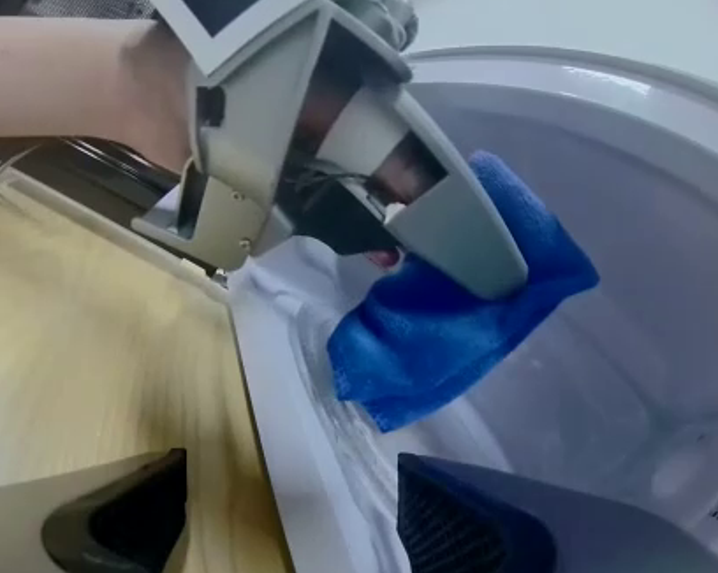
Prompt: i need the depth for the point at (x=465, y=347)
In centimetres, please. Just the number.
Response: 15

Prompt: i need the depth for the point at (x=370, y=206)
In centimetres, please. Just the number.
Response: 11

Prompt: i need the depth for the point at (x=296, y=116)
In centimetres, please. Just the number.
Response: 7

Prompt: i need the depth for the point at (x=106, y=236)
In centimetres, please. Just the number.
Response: 15

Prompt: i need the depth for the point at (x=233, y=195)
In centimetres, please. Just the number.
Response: 11

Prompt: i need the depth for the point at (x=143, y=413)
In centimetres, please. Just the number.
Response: 8

